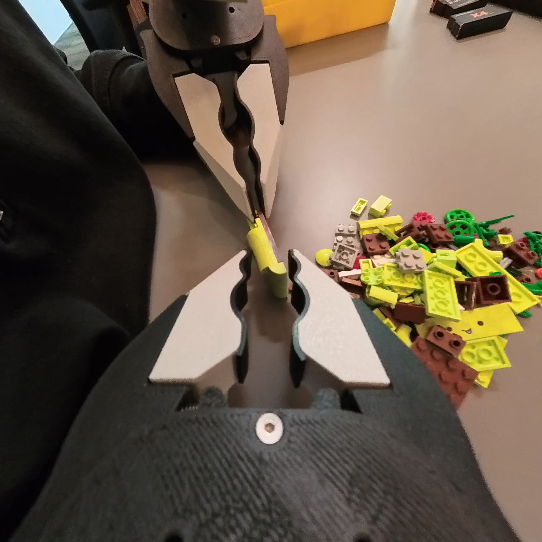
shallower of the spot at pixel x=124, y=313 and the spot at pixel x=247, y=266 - The spot at pixel x=247, y=266
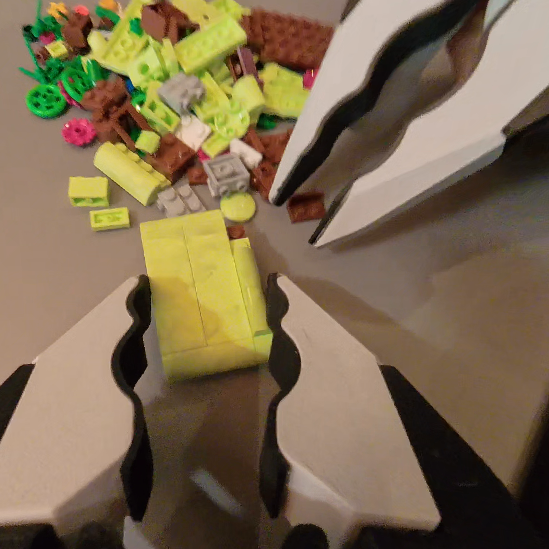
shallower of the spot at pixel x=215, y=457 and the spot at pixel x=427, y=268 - The spot at pixel x=215, y=457
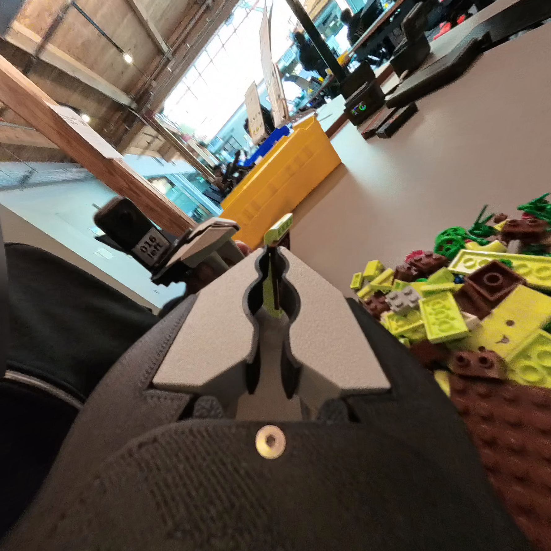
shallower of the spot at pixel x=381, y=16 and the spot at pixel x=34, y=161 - The spot at pixel x=381, y=16
